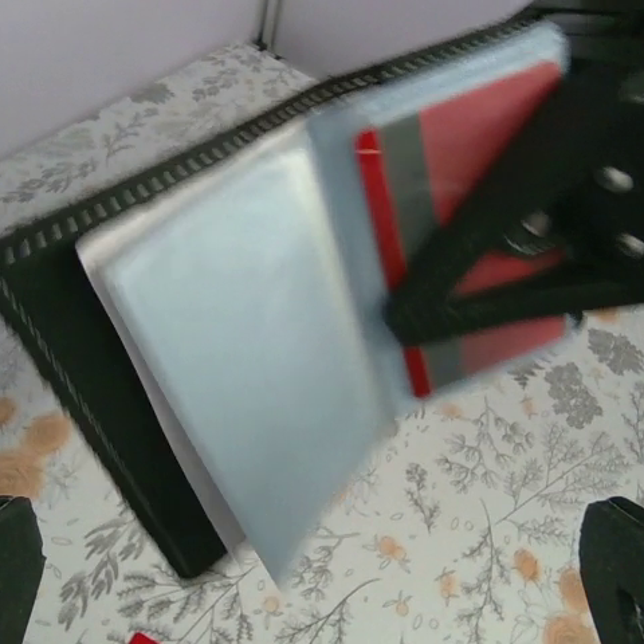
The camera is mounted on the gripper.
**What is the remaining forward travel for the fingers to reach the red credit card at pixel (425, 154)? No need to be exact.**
73 mm

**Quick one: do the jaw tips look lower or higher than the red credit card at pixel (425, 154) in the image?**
lower

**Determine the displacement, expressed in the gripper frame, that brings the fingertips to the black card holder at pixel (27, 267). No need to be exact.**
left 50 mm, up 37 mm and forward 24 mm

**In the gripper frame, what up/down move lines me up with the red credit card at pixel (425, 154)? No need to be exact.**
up 48 mm

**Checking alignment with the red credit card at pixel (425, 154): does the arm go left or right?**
right

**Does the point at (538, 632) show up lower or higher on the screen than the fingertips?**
lower

